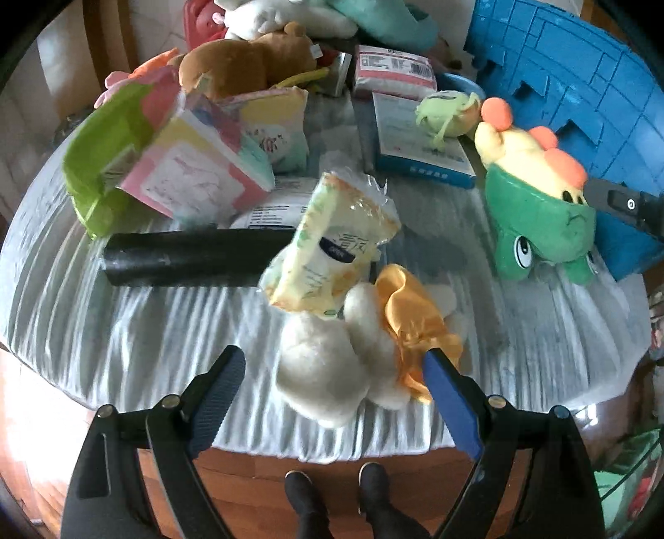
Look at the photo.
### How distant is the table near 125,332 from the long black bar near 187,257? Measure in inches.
Roughly 3.0 inches.

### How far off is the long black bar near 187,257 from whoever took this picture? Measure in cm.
The camera is 13.7 centimetres from the long black bar near 187,257.

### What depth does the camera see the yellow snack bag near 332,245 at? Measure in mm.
It's roughly 112 millimetres from the lens.

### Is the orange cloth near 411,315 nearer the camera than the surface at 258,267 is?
yes

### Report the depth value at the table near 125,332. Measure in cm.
Estimated at 13.2 centimetres.

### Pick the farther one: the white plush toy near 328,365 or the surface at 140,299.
That would be the surface at 140,299.

